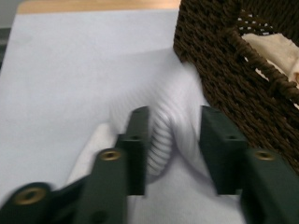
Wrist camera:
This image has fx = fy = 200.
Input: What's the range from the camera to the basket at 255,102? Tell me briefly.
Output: Measured from the camera, the basket at 255,102 is 15.1 centimetres away.
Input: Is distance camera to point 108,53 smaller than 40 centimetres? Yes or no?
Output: yes
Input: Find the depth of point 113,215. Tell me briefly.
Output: From where the picture was taken, point 113,215 is about 4.7 centimetres away.
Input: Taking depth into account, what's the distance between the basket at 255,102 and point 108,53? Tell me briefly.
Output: The basket at 255,102 and point 108,53 are 17.6 centimetres apart.
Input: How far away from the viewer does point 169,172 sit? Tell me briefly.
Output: Measured from the camera, point 169,172 is 14.3 centimetres away.
